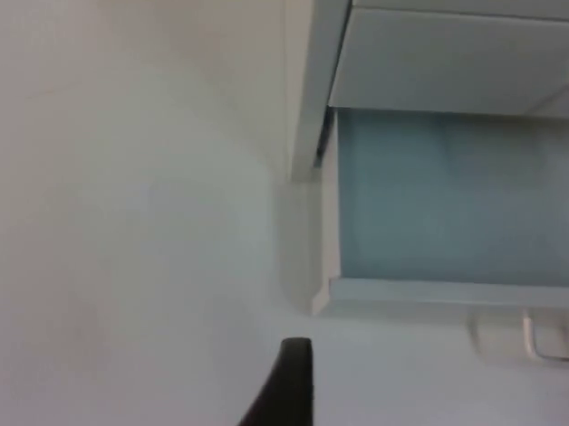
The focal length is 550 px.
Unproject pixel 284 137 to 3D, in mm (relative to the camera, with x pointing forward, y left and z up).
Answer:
(420, 0, 57)

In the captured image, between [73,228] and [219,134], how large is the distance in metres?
0.123

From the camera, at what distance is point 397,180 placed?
1.259 ft

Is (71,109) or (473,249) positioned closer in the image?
(473,249)

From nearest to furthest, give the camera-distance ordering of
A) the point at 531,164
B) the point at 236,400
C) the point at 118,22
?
1. the point at 236,400
2. the point at 531,164
3. the point at 118,22

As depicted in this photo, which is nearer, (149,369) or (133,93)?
(149,369)

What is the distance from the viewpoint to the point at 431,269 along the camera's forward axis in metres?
0.365

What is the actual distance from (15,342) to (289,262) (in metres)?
0.181

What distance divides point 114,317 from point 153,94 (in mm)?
172

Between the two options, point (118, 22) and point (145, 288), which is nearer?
point (145, 288)

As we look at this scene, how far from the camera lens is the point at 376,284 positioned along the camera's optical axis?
0.964 feet

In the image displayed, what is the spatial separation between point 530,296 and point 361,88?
0.143 meters

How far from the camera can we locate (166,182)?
40.1 centimetres

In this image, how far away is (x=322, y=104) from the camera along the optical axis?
309 mm

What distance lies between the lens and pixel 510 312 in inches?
12.64

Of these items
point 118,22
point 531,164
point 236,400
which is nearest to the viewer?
point 236,400

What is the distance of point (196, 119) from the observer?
0.422m

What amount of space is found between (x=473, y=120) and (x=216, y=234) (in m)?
0.202

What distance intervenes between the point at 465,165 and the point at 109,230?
252 mm

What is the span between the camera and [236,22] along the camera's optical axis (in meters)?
0.459

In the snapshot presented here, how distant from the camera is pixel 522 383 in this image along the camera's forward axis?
360 mm

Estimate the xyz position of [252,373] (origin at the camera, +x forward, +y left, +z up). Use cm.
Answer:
(35.3, 2.0, -10.2)

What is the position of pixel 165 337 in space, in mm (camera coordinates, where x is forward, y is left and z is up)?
(359, 77, -81)
